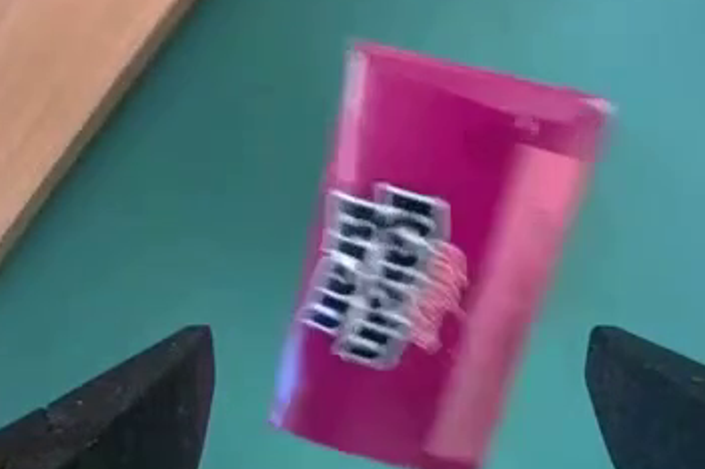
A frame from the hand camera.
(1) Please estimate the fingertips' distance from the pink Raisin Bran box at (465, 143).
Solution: Straight-line range from the fingertips to the pink Raisin Bran box at (465, 143): 3.6 cm.
